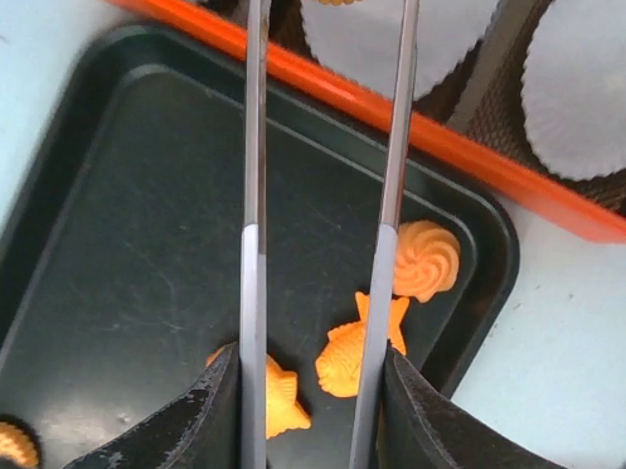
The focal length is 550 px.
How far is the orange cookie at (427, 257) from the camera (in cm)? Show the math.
True size ≈ 4.2 cm
Edges: (423, 302), (432, 221)
Apparent size = √((432 − 423)² + (302 − 221)²) = 81 px
Depth = focal length × true size ÷ apparent size = 550 × 4.2 ÷ 81 = 28.5 cm
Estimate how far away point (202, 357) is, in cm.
30.0
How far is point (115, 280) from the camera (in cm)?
29.6
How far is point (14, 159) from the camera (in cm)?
29.1
